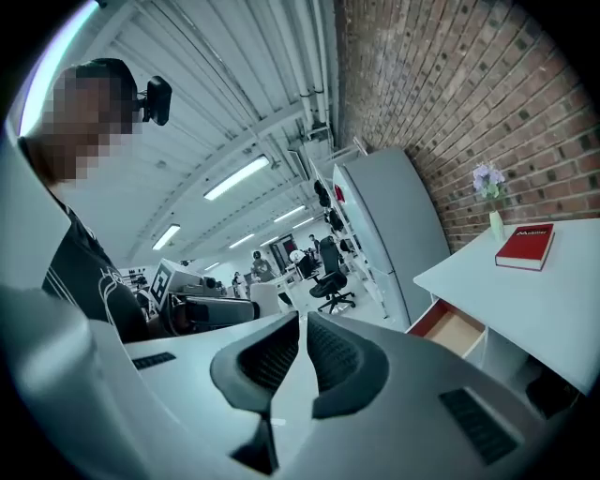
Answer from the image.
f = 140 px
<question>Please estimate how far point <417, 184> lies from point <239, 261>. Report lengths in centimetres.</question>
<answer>428.9 cm</answer>
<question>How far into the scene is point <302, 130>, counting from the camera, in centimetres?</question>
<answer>210.7 cm</answer>
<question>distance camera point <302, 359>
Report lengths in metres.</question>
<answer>1.523 m</answer>
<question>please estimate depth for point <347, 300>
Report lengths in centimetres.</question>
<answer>208.7 cm</answer>
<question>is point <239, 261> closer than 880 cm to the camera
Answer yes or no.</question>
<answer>Yes</answer>
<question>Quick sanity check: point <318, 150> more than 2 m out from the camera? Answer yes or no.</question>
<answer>Yes</answer>
